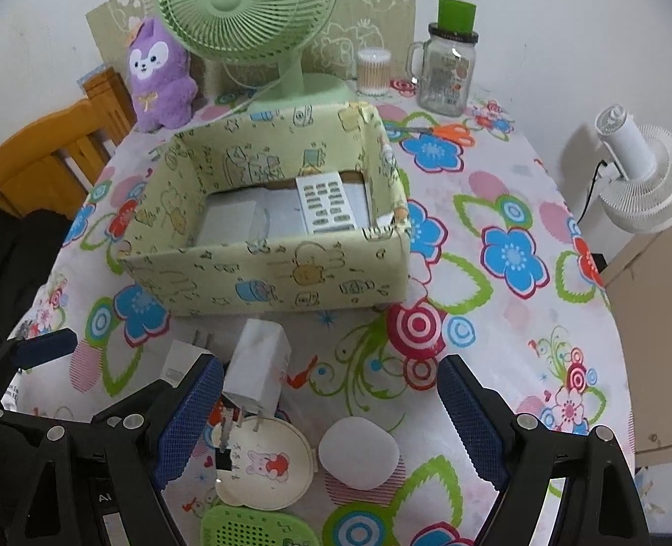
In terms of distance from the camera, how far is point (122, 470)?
46 millimetres

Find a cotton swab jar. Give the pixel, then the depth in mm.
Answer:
(374,70), 396 mm

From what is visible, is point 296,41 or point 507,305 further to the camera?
point 296,41

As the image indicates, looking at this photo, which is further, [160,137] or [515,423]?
[160,137]

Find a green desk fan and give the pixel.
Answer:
(253, 4)

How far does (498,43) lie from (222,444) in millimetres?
704

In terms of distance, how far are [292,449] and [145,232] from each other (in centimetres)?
19.2

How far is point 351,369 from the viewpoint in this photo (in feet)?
0.730

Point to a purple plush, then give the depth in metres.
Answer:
(159,78), 0.352 metres

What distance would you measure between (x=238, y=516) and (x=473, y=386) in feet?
0.633

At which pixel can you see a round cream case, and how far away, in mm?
(265,462), 180 mm

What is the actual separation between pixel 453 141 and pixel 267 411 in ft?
1.259

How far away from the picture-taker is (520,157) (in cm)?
34.8

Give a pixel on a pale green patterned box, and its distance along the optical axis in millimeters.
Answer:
[278,280], 192 millimeters

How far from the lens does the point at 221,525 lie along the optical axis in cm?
15.3

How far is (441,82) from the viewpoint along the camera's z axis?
35.0cm

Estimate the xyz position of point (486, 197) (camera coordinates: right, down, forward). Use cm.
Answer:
(17.1, -8.6, 30.7)

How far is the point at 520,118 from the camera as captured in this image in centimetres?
51.9

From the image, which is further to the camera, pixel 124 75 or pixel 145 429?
pixel 124 75

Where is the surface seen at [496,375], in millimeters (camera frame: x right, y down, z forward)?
(131, 82, 210)

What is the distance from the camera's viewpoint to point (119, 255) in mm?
169

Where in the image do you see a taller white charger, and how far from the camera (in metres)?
(260, 363), 0.182 metres

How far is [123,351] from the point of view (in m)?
0.234
